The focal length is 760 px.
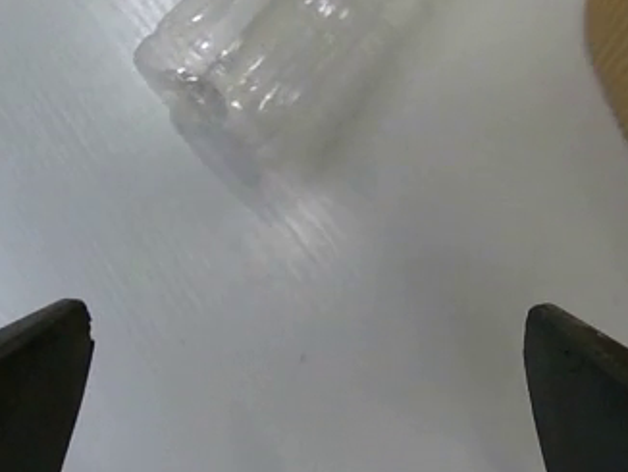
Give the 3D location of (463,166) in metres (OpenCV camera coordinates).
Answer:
(0.065, -0.030, 0.329)

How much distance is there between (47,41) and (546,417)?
11.75 inches

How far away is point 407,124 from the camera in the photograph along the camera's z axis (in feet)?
1.09

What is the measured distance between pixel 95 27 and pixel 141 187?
0.08m

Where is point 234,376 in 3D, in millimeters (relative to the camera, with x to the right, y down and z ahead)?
(-34, 59, 322)

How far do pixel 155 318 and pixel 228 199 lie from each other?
6.0cm

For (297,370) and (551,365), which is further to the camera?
(297,370)

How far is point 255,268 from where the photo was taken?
0.33 meters

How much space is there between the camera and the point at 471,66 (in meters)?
0.34

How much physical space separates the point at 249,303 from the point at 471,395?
0.331ft

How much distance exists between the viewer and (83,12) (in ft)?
1.15

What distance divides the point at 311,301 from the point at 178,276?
0.06m

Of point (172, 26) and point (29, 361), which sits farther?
point (172, 26)

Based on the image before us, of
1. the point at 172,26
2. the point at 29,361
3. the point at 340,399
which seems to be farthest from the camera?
the point at 172,26

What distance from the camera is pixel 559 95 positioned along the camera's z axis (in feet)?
1.09

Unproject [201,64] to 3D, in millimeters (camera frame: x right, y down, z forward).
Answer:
(-51, -77, 340)

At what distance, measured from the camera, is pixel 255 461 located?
1.037 ft

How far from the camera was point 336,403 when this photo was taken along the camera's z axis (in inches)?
12.50

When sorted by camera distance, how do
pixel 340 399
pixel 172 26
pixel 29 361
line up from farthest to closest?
pixel 172 26 > pixel 340 399 > pixel 29 361

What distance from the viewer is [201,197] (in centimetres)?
33.4

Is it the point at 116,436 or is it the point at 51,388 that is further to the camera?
the point at 116,436

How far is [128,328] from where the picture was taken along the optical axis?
0.33 m
